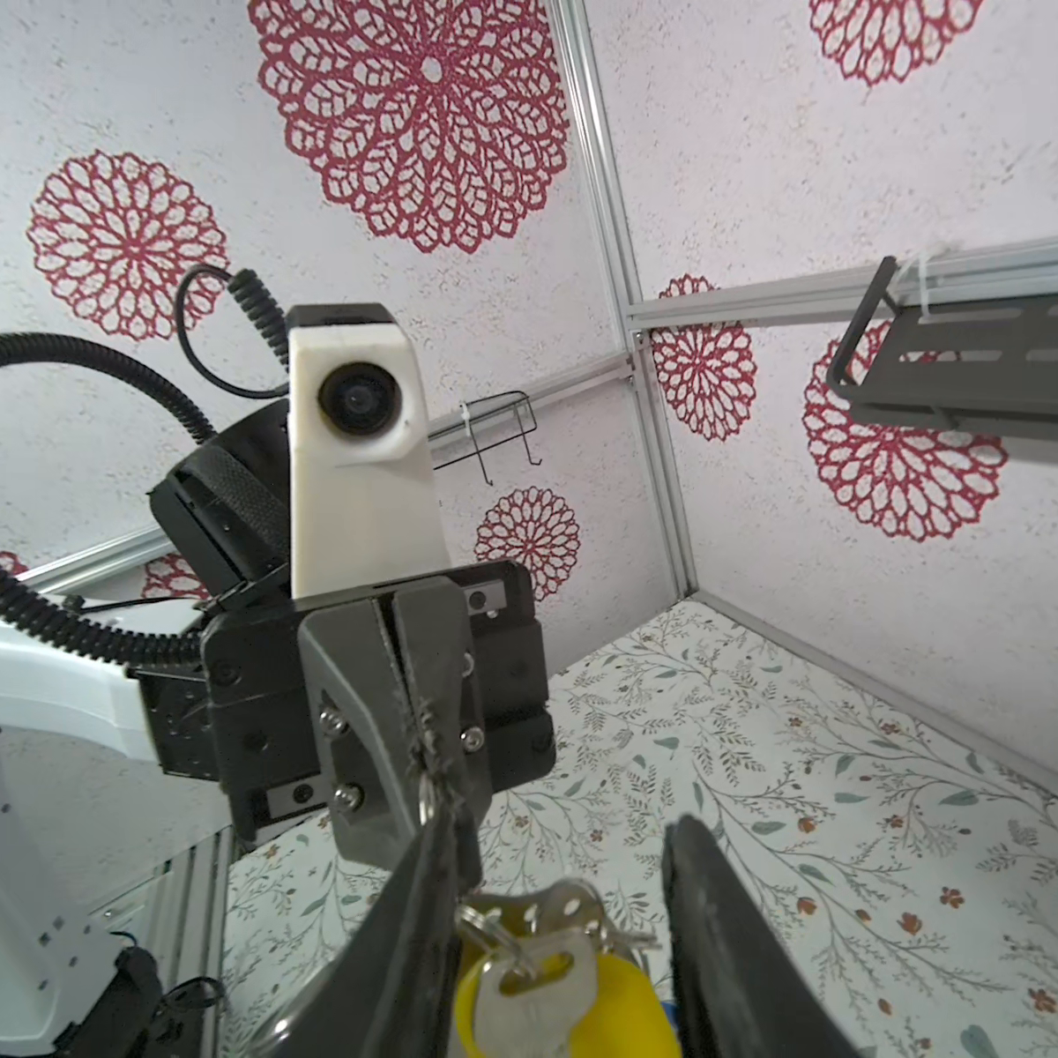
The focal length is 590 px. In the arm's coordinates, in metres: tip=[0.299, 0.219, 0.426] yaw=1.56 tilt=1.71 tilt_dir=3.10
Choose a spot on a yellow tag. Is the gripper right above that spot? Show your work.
Yellow tag: at (626, 986)
Where the gripper would land: (614, 1028)
Error right in the image: about 0.003 m
Error up in the image: about 0.007 m
Image right, in the arm's axes = (cos(yaw), sin(yaw)) = (cos(1.56), sin(1.56)) = (0.011, 1.000)
Image up, in the arm's axes = (-sin(yaw), cos(yaw)) = (-1.000, 0.011)
Move = error right * image right + error up * image up = 0.003 * (0.011, 1.000) + 0.007 * (-1.000, 0.011) = (-0.007, 0.003) m
New position = tip + move = (0.299, 0.219) + (-0.007, 0.003) = (0.292, 0.222) m
Distance to move = sqrt((-0.007)^2 + 0.003^2) = 0.008 m
Lined up (within 0.02 m)? 0.008 < 0.02, so yes
